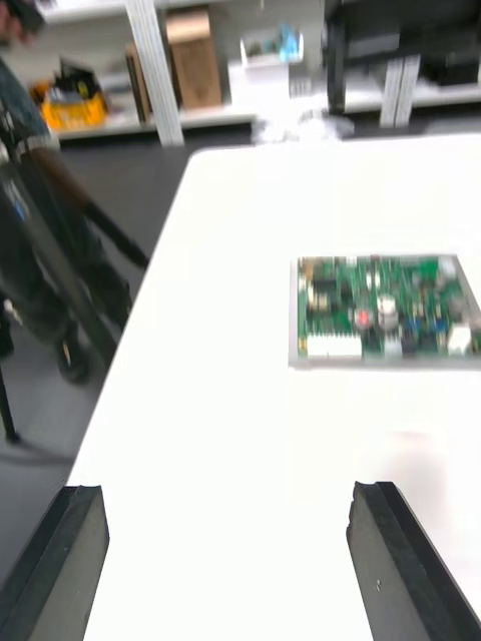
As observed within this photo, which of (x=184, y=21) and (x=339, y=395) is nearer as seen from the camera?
(x=339, y=395)

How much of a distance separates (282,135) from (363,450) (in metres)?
2.150

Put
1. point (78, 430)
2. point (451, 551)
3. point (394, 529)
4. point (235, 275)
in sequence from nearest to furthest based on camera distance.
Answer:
point (394, 529) → point (451, 551) → point (235, 275) → point (78, 430)

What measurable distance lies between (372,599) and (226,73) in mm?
2901

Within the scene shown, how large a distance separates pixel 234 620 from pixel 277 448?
0.180m

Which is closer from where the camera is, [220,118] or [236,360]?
[236,360]

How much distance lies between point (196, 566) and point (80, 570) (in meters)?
0.379

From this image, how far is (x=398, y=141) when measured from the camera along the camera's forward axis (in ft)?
3.141

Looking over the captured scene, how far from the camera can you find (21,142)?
707 millimetres

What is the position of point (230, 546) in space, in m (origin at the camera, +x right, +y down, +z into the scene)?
(-0.007, 0.247, 0.423)

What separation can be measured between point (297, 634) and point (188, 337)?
393 mm

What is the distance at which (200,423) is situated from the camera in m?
0.520

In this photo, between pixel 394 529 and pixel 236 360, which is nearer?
pixel 394 529

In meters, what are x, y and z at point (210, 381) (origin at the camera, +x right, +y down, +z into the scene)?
(-0.037, 0.088, 0.561)

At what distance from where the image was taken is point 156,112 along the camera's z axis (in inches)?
96.76

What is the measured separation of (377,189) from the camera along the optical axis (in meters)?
0.827

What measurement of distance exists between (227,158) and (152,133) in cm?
200.6

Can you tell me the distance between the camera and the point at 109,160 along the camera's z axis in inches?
99.47

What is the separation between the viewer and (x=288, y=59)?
2.255 metres

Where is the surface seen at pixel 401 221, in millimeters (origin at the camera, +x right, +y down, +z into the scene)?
(312, -185, 743)

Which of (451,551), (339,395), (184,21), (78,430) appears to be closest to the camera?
(451,551)

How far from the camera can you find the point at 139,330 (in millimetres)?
639

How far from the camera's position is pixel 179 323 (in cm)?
64.0
